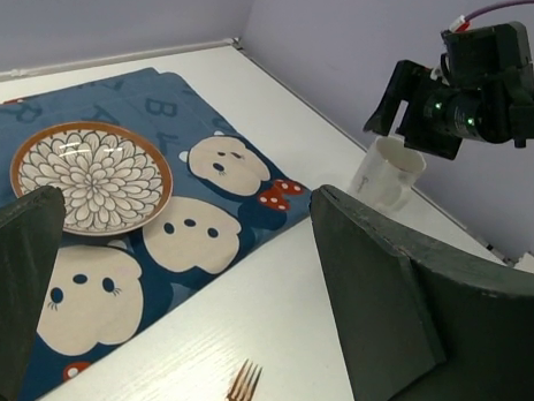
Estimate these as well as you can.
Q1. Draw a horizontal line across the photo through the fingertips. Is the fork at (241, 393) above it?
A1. No.

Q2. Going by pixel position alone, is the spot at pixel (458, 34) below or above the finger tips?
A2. In the image, the spot at pixel (458, 34) is above the finger tips.

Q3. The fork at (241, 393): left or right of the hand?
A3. With the gripper as reference, the fork at (241, 393) sits to the right.

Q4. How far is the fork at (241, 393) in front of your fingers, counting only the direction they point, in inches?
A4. For the fingertips to be even with the fork at (241, 393), the arm must advance 0.2 inches.

